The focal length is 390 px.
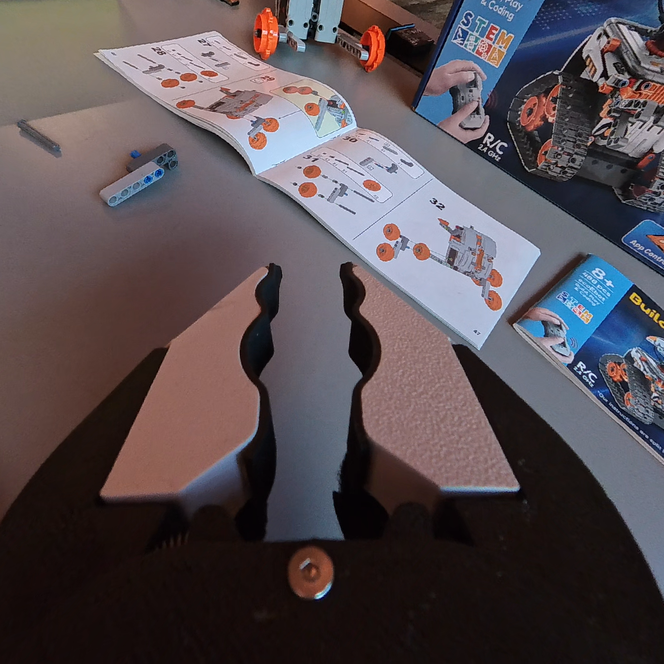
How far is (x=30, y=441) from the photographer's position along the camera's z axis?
0.148 metres

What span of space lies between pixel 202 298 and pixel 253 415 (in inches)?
5.46

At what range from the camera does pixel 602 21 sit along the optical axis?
0.257 metres

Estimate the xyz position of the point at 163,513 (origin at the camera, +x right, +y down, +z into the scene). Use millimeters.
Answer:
(-26, 28, 62)

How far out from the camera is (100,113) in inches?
10.08

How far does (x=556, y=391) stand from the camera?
0.763 feet

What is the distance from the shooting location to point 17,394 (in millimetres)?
155

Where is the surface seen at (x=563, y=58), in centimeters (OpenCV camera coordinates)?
(17.2, -20.4, 28.2)

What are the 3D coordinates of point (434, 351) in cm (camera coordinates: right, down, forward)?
(2.4, 0.4, 9.4)

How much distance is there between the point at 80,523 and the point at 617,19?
0.384 m

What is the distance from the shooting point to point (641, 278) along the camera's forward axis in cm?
31.8

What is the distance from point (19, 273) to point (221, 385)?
0.543 feet

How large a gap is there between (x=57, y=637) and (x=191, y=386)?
0.044 metres

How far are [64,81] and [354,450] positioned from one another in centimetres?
32.5

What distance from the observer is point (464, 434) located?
76mm

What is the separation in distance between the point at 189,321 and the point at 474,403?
15.1cm

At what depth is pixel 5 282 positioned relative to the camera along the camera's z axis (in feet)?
0.580

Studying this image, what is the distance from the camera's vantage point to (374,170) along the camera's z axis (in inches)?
11.52
